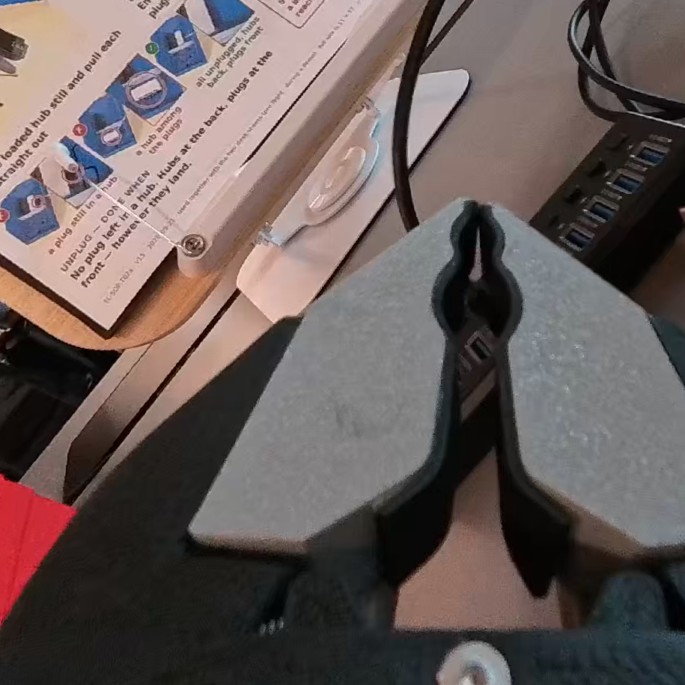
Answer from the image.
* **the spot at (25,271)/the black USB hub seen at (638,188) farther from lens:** The spot at (25,271)
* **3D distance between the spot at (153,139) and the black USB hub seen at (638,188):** 26 centimetres
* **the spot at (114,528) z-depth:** 8 centimetres
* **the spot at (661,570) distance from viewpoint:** 6 centimetres
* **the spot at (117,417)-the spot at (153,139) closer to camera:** The spot at (153,139)
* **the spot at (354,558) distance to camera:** 7 centimetres
